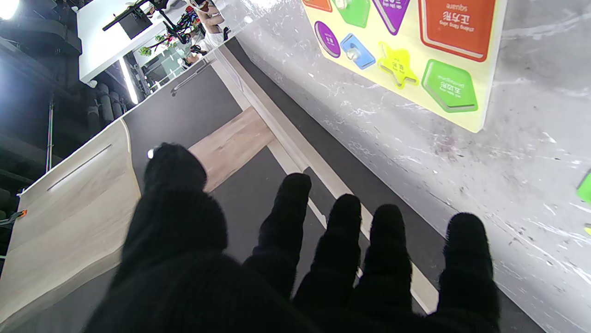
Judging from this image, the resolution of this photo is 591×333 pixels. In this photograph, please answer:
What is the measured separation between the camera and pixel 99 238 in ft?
2.287

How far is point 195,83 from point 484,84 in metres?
1.024

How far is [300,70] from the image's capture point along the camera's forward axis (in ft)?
1.650

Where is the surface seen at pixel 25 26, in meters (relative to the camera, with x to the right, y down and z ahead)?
(-2.917, -1.450, 2.614)

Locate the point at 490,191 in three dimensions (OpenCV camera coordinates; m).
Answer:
(0.193, 0.029, 0.250)

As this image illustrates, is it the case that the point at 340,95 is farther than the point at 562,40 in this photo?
Yes

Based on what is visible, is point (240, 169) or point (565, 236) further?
point (240, 169)

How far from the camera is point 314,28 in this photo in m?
0.320

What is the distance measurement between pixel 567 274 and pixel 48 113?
349.7 cm

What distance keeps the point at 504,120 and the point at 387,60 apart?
0.356 feet

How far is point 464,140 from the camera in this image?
0.229m

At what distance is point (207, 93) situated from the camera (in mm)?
949

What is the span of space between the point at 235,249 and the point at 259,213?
0.103 meters

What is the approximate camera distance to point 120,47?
9.753 ft

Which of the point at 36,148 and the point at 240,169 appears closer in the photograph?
the point at 240,169

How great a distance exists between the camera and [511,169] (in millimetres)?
203

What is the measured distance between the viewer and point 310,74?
46.3cm
